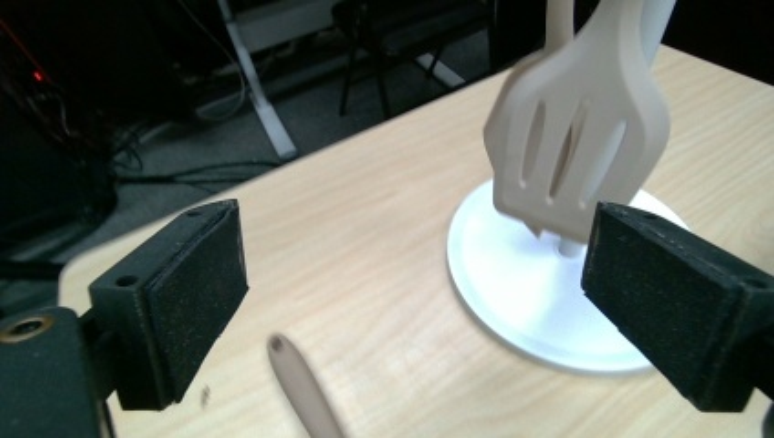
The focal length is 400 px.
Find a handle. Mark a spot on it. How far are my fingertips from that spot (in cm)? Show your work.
Where the fingertips would meet: pixel (420, 245), depth ≈ 11.4 cm
Handle: pixel (296, 384), depth ≈ 29.0 cm
Forward = object depth - fingertip depth = 29.0 - 11.4 = 17.6 cm
Right of the fingertips ≈ -7.6 cm
Down from the fingertips ≈ 11.3 cm
Total distance = √(forward² + right² + down²) = √(17.6² + (-7.6)² + 11.3²) = 22.3 cm
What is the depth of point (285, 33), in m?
1.570
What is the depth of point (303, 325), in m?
0.337
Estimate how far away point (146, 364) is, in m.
0.064
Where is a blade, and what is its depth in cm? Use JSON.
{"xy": [575, 135], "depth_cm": 20.5}
